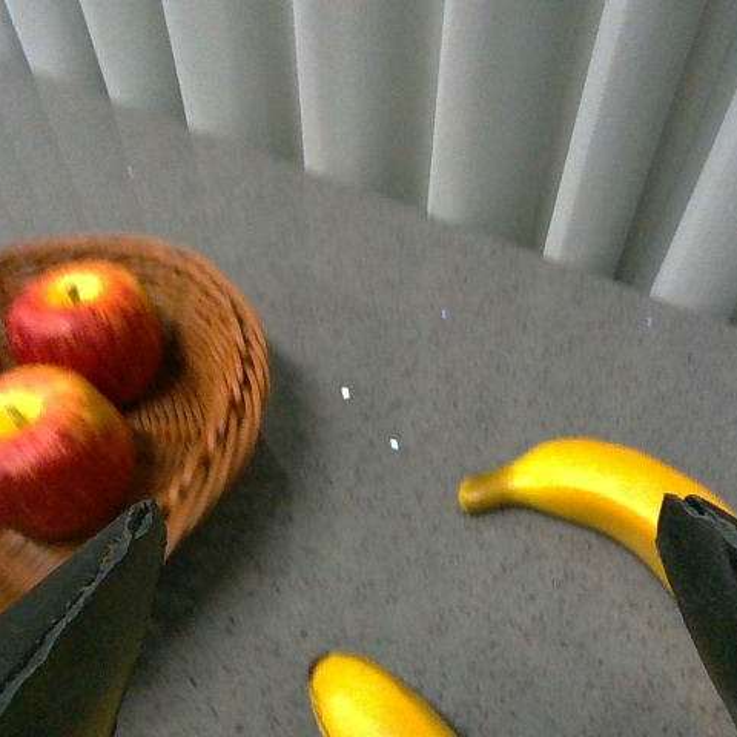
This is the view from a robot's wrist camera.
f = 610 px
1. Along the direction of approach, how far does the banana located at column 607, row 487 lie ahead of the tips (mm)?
130 mm
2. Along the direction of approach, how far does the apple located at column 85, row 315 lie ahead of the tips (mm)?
195 mm
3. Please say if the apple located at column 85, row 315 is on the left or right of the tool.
left
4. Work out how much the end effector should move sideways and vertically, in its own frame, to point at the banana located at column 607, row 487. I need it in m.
right by 0.107 m; down by 0.106 m
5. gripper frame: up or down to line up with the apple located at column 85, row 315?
down
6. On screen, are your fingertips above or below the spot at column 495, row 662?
above
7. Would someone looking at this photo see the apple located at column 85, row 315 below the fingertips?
no
